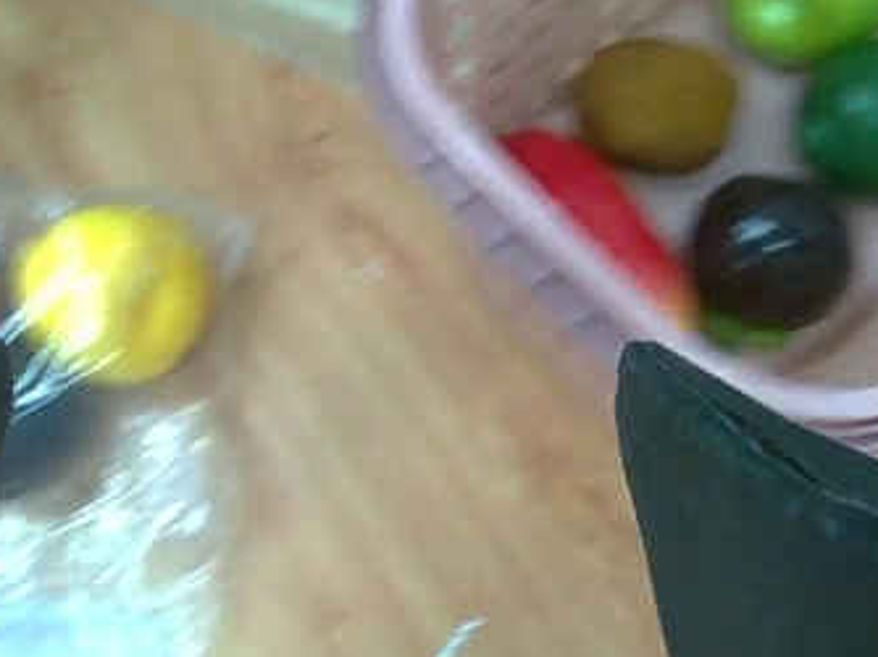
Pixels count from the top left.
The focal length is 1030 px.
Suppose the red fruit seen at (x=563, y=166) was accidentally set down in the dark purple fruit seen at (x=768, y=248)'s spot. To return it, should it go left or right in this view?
left
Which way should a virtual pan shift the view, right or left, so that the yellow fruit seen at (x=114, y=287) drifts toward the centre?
left
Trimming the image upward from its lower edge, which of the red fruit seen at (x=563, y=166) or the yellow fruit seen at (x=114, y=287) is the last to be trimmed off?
the red fruit
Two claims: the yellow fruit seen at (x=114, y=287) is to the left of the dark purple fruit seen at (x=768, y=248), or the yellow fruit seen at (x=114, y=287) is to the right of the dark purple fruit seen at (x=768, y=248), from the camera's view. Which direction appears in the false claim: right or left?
right
